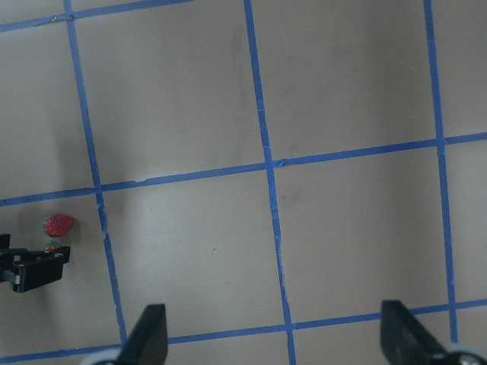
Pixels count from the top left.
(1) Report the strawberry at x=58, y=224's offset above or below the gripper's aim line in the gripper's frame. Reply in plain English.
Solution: It's 3.1 cm down.
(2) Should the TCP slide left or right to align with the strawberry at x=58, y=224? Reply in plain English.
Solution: The strawberry at x=58, y=224? left.
